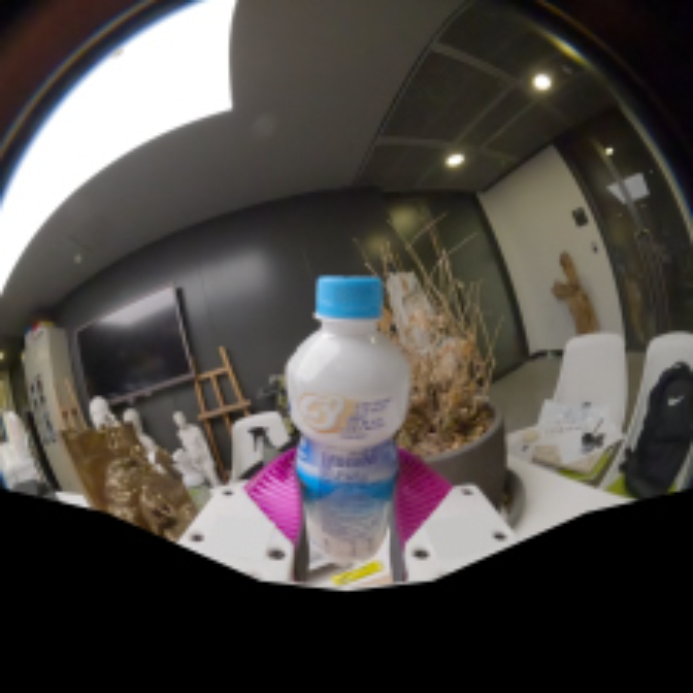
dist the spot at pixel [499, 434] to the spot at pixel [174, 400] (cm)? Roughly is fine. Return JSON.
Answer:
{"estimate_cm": 261}
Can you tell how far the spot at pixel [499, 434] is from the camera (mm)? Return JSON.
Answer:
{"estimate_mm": 346}
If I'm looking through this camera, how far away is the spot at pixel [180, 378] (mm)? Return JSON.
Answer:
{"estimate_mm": 2057}
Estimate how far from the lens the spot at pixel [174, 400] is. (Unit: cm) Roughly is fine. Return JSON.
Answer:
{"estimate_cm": 213}
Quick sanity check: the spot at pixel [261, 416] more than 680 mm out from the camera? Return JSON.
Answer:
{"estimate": true}
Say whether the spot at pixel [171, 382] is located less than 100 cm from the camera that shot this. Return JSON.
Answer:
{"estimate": false}
